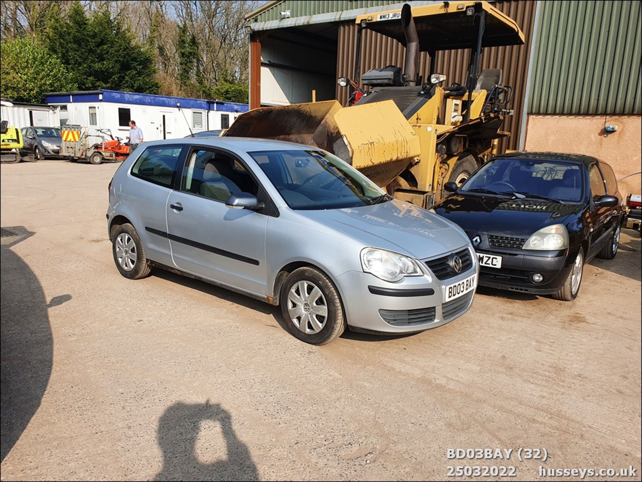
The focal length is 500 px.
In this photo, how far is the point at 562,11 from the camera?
39.6ft

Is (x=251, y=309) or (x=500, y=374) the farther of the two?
(x=251, y=309)

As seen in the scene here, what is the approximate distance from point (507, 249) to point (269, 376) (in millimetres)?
2857

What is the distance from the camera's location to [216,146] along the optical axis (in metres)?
4.91

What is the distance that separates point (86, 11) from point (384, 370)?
39024 millimetres

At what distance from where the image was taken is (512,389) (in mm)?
3500

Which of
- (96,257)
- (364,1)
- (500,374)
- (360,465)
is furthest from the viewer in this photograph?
(364,1)

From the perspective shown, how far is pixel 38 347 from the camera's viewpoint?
13.1 ft

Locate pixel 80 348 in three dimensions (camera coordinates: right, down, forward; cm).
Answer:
(-189, 84, 396)

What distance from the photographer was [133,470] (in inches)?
102

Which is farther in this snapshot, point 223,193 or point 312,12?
point 312,12

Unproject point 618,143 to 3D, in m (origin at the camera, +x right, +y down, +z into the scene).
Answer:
(7.06, -2.30, 11.96)

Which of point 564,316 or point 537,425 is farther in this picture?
point 564,316

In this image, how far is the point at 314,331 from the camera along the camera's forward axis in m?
4.08

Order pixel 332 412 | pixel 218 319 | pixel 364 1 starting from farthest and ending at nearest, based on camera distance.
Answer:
1. pixel 364 1
2. pixel 218 319
3. pixel 332 412

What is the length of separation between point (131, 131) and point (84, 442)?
57.7 ft

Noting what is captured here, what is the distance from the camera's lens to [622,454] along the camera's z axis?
9.20 ft

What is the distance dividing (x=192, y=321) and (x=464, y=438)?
2.61 m

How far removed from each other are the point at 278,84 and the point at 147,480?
1719 cm

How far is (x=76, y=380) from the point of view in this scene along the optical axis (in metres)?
3.46

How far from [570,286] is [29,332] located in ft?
16.9

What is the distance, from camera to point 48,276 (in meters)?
5.83

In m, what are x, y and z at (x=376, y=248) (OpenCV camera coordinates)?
(0.42, 0.06, 3.81)
